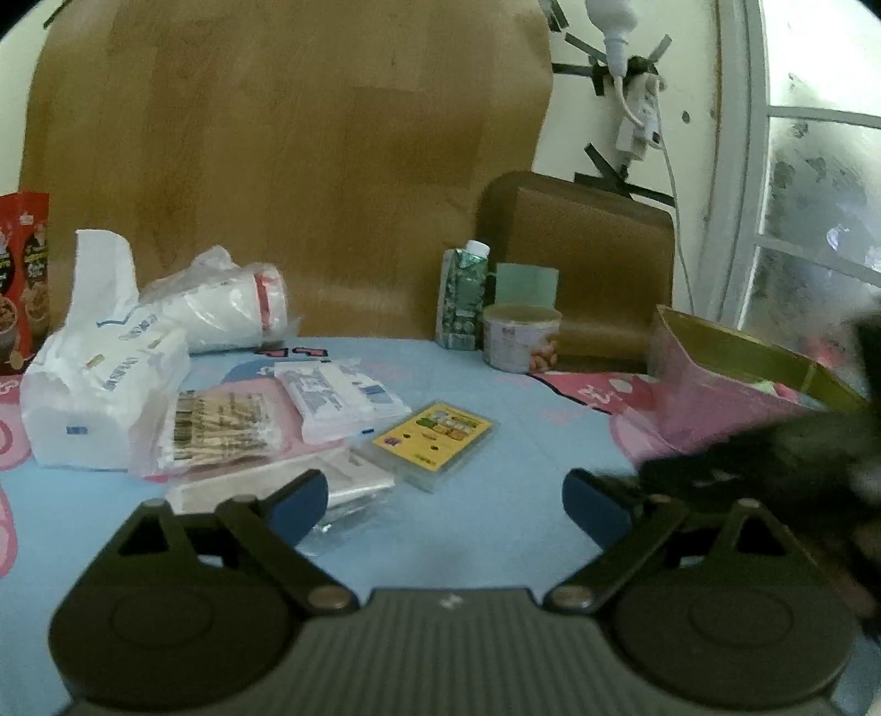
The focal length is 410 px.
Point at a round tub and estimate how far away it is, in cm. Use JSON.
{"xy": [521, 336], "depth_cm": 40.5}
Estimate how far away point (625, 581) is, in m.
0.062
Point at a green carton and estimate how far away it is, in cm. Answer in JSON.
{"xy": [463, 300], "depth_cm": 47.4}
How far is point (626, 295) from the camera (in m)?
0.602
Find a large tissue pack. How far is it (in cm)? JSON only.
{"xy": [99, 386], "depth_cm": 16.7}
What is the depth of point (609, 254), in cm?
56.6
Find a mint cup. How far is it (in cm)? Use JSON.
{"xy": [526, 287], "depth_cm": 49.4}
